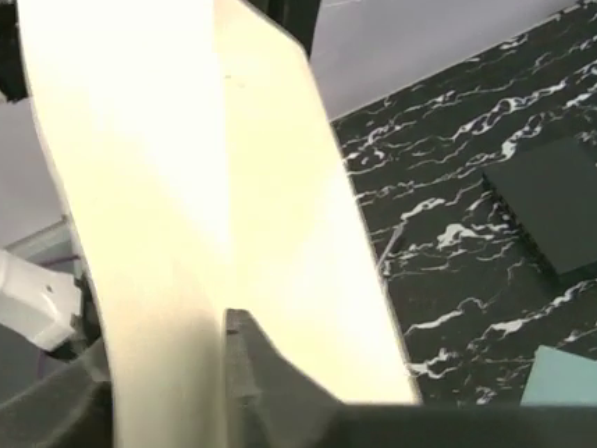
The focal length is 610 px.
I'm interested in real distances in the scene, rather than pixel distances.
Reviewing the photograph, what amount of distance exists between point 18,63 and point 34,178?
530mm

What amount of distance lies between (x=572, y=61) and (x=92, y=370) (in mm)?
854

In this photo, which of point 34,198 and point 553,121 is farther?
point 34,198

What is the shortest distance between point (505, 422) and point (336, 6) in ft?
2.700

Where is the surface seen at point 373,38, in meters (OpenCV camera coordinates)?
(0.099, -0.254, 0.860)

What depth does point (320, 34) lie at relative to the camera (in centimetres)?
82.2

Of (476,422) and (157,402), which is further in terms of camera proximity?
(157,402)

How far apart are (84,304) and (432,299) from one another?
36.0 cm

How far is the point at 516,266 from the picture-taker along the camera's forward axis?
65.8cm

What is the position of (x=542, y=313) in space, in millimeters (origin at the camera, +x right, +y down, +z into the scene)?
(234, 88, 619)

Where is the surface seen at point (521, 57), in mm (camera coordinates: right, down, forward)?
(291, -220, 855)

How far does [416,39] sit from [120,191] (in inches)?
32.41

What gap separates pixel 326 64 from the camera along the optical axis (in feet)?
2.816

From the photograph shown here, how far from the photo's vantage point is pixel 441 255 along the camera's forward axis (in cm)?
68.7

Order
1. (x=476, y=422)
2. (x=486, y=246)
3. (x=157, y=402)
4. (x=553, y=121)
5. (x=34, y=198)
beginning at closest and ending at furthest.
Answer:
(x=476, y=422) < (x=157, y=402) < (x=486, y=246) < (x=553, y=121) < (x=34, y=198)

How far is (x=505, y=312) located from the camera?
628mm

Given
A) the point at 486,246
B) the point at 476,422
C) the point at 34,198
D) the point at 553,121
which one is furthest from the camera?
the point at 34,198

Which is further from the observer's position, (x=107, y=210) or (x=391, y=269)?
(x=391, y=269)

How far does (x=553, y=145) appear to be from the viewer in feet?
2.346

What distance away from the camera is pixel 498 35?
0.891 metres

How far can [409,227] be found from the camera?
0.721 meters

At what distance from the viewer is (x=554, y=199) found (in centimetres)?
66.8

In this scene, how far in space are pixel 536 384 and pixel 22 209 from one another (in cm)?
69.3
